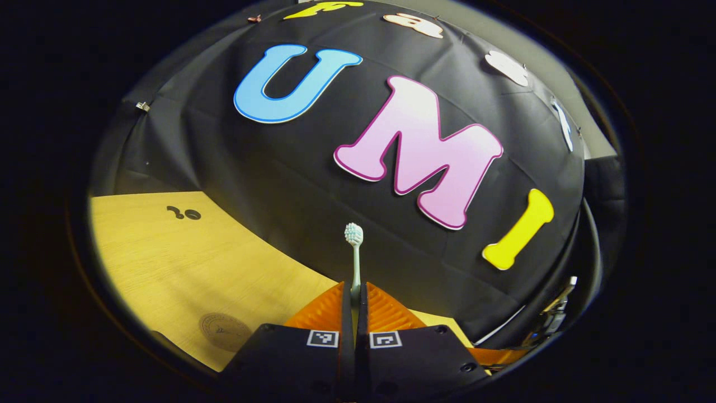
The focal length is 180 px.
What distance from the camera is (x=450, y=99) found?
1.091 feet

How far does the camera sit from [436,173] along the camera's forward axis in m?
0.365

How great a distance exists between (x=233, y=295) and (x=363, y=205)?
0.355 metres

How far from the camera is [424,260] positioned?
411 millimetres

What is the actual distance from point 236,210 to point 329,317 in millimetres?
524

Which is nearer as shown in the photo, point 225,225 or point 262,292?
point 262,292

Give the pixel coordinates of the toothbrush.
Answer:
[354,254]

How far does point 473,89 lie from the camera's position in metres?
0.324

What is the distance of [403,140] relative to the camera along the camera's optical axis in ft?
1.160

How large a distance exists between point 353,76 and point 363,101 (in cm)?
8.7

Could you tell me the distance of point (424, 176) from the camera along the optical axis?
0.367m

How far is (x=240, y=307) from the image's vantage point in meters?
0.222

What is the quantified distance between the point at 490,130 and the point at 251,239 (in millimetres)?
766

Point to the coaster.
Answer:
[225, 332]

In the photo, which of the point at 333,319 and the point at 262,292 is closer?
the point at 333,319

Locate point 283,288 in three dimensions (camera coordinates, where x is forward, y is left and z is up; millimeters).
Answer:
(347, 172, -218)

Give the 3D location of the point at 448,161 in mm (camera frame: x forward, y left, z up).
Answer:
(358, -207, 113)

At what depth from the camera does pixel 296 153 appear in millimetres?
378

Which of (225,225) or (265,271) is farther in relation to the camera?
(225,225)
